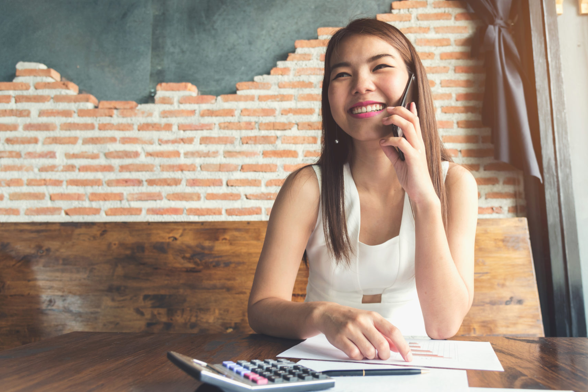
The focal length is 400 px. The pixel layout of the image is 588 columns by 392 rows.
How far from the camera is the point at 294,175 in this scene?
1.24 m

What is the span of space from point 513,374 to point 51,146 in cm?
258

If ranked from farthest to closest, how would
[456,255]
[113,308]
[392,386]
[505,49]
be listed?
[505,49] > [113,308] > [456,255] > [392,386]

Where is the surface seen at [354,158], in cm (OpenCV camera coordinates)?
(20, -12, 130)

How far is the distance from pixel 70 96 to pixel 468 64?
2331mm

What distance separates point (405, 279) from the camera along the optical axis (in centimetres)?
109

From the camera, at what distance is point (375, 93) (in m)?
1.10

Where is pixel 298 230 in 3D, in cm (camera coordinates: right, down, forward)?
(1, 9, 111)

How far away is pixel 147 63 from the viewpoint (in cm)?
256

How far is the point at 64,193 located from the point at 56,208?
0.10 meters

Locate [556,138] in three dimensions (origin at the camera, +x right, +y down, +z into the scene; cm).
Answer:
(127, -28, 193)

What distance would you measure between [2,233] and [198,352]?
1.61 meters

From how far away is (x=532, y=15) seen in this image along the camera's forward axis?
6.65 ft

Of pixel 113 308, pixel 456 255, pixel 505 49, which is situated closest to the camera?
pixel 456 255

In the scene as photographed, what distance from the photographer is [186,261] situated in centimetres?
176

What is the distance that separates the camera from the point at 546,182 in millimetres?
1931

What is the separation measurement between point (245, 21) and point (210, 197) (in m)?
1.13

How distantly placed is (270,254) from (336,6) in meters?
2.00

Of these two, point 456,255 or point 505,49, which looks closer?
point 456,255

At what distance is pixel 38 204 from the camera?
2.37 metres

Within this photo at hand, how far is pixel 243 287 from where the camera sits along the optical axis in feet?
5.58

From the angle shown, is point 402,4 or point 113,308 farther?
point 402,4
